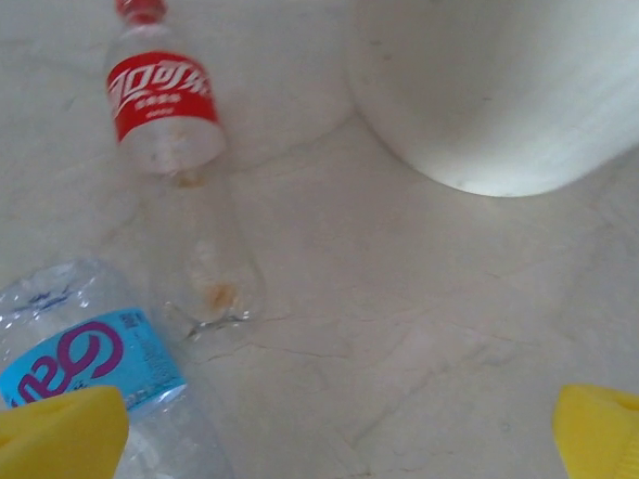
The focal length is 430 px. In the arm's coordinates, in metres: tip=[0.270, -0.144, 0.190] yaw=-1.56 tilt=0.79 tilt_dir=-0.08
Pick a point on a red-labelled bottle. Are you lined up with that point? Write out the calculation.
Red-labelled bottle: pixel (163, 100)
Where the gripper would land if lowered straight down: (310, 400)
Error right in the image ≈ -0.086 m
Error up in the image ≈ 0.158 m
Image right, in the arm's axes = (cos(yaw), sin(yaw)) = (cos(-1.56), sin(-1.56)) = (0.011, -1.000)
Image up, in the arm's axes = (-sin(yaw), cos(yaw)) = (1.000, 0.011)
Move = error right * image right + error up * image up = -0.086 * (0.011, -1.000) + 0.158 * (1.000, 0.011) = (0.157, 0.088) m
Goal = tip + move = (0.270, -0.144) + (0.157, 0.088) = (0.427, -0.056) m
Distance to move = sqrt(0.157^2 + 0.088^2) = 0.180 m
Lined up (within 0.02 m)? 0.180 >= 0.02, so no
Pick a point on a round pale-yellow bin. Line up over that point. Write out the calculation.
Round pale-yellow bin: pixel (515, 83)
Where the gripper would land if lowered straight down: (310, 400)
Error right in the image ≈ 0.079 m
Error up in the image ≈ 0.126 m
Image right, in the arm's axes = (cos(yaw), sin(yaw)) = (cos(-1.56), sin(-1.56)) = (0.011, -1.000)
Image up, in the arm's axes = (-sin(yaw), cos(yaw)) = (1.000, 0.011)
Move = error right * image right + error up * image up = 0.079 * (0.011, -1.000) + 0.126 * (1.000, 0.011) = (0.127, -0.078) m
Goal = tip + move = (0.270, -0.144) + (0.127, -0.078) = (0.397, -0.222) m
Distance to move = sqrt(0.127^2 + (-0.078)^2) = 0.149 m
Lined up before the move (within 0.02 m)? 0.149 >= 0.02, so no
